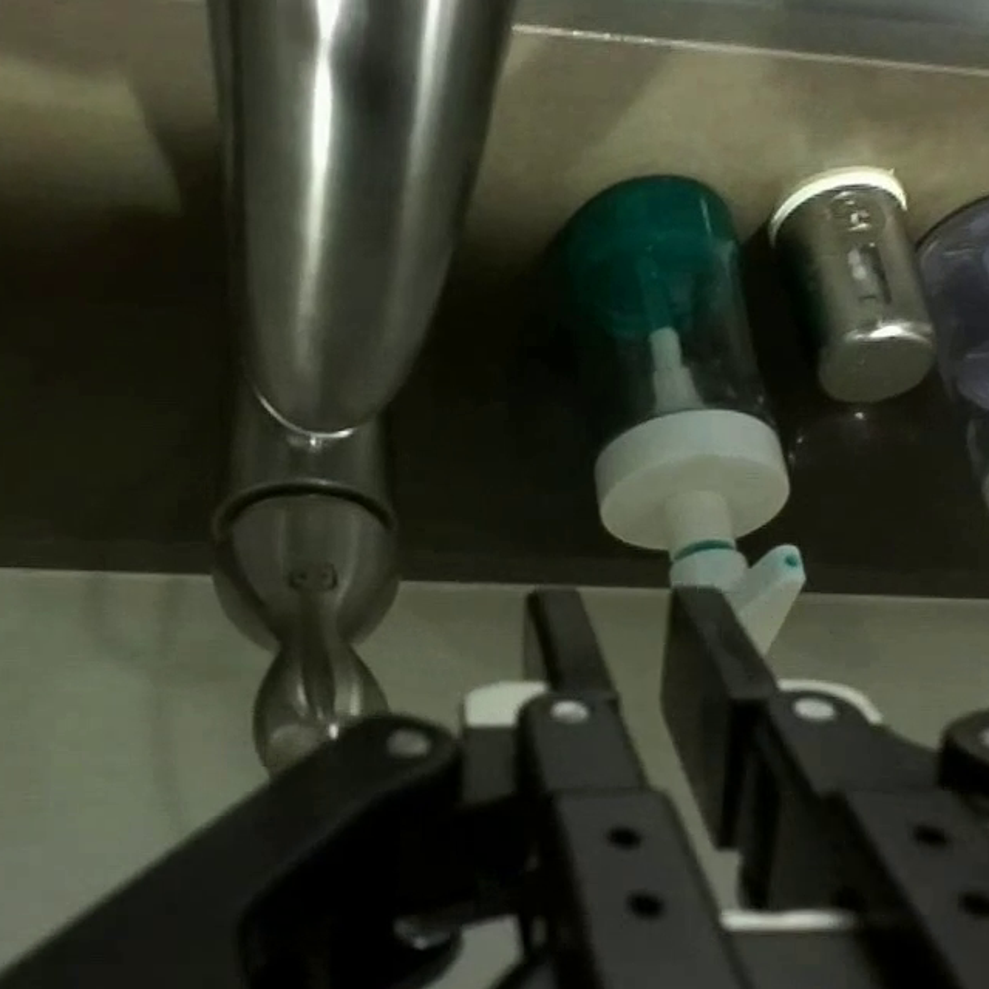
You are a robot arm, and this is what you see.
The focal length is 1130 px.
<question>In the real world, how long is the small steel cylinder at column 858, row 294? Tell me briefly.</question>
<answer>It comes to about 3.2 inches.</answer>
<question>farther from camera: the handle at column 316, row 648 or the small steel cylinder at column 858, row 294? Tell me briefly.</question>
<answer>Looks like the small steel cylinder.</answer>
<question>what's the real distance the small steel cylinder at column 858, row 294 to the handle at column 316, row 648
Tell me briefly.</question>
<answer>8.7 inches</answer>
